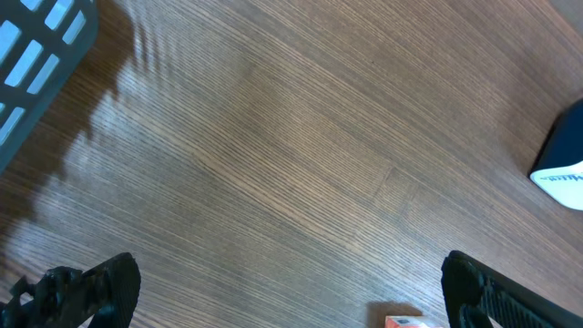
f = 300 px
the spot at (126, 148) range from camera (cm) ... 23.3
depth to the spot at (47, 214) (cm) ... 21.9
lens-to-spot at (43, 77) distance (cm) ... 17.8
the spot at (423, 115) z-depth (cm) ... 30.6
the spot at (532, 276)/the spot at (166, 289) farther from lens ... spot at (532, 276)
camera range to the spot at (485, 99) (cm) ... 32.8
distance from the spot at (43, 77) to the spot at (423, 115) (cm) ... 31.4
